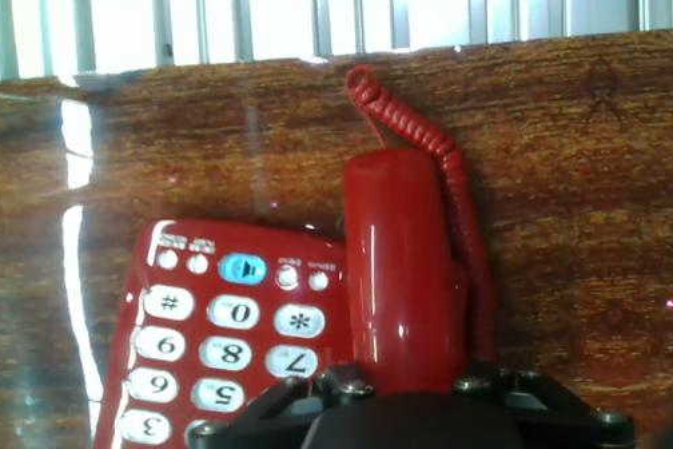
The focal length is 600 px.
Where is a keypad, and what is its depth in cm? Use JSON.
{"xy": [225, 350], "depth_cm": 27.7}
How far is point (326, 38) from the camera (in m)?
0.30
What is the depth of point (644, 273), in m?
0.31
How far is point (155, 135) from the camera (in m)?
0.31
